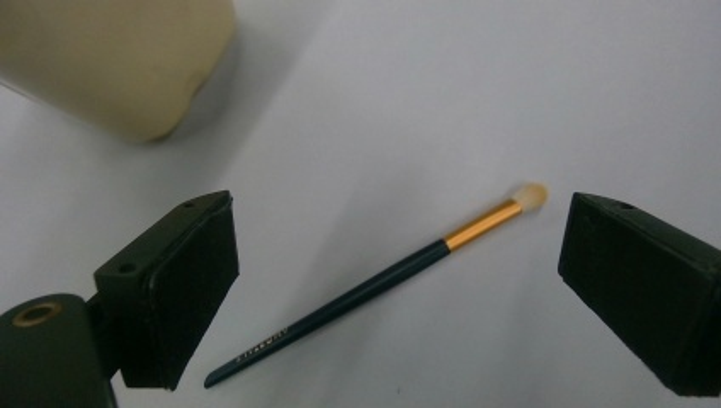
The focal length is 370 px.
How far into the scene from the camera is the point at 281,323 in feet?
0.500

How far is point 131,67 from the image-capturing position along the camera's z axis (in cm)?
12.5

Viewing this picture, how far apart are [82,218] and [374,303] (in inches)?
5.34

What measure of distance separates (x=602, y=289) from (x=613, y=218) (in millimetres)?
17

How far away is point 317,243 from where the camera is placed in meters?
0.158

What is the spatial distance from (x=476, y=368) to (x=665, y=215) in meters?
0.103

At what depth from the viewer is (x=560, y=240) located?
0.507 ft

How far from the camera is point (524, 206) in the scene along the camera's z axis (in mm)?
152

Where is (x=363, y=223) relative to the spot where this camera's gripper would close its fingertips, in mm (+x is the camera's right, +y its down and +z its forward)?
(-9, 6, 48)

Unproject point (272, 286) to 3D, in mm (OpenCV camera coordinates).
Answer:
(-37, 35, 156)

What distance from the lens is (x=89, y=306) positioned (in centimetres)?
6.2

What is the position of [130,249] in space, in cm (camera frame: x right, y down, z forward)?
(-4.4, 0.9, 7.0)

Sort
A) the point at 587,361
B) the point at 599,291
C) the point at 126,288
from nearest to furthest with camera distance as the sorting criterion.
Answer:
the point at 126,288
the point at 599,291
the point at 587,361

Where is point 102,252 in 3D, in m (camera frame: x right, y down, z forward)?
(-0.113, 0.021, 0.161)

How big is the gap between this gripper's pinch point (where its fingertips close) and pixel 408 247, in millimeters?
49

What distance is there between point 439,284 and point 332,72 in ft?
0.355

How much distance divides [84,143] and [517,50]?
0.208m

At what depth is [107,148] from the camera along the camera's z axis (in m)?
0.170

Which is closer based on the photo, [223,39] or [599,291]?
[599,291]

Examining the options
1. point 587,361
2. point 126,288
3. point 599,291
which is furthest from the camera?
point 587,361

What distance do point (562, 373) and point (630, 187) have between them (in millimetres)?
83

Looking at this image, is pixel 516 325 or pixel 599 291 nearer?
pixel 599 291

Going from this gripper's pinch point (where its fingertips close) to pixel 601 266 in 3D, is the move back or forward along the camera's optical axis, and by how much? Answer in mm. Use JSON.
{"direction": "back", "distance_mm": 27}

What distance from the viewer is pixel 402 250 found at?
0.513ft

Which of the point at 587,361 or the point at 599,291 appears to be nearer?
the point at 599,291

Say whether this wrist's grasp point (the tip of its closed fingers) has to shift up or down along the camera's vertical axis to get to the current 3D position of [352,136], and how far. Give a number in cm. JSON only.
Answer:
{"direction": "up", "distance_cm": 3.2}

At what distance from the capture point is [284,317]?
0.153m
